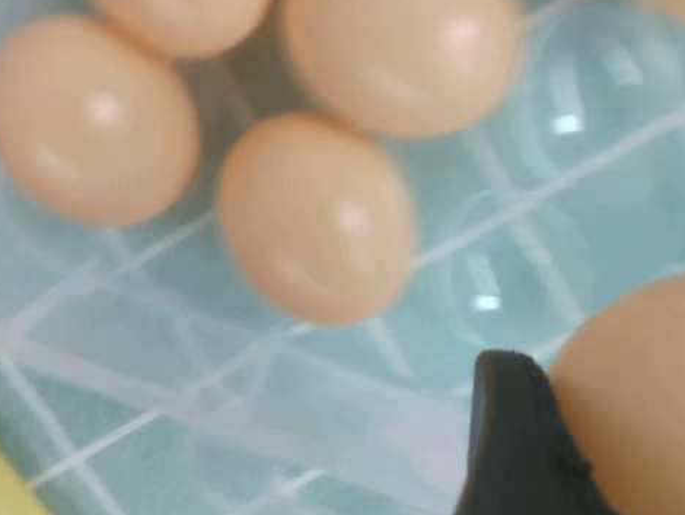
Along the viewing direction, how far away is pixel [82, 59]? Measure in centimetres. 19.4
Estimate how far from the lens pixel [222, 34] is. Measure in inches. 7.7
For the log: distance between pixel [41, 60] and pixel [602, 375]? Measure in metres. 0.137
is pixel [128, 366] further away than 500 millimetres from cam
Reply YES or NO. NO
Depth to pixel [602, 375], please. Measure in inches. 4.8
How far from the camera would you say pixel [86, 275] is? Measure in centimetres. 25.3
